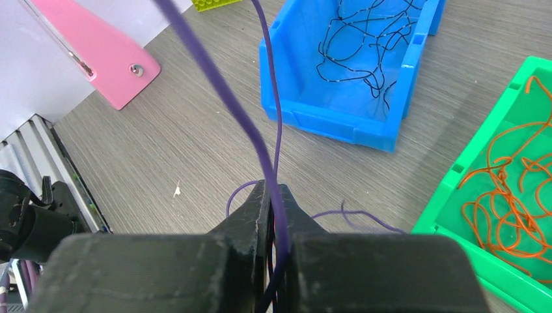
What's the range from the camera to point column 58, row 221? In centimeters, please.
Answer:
About 35.4 cm.
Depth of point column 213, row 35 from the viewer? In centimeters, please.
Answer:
About 50.4 cm.
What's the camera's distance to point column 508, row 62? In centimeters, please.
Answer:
About 32.5 cm.
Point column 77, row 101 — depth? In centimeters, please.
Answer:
About 58.8 cm.
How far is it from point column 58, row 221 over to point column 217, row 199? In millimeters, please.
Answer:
About 205 mm.
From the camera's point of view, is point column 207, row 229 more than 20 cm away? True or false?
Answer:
True.
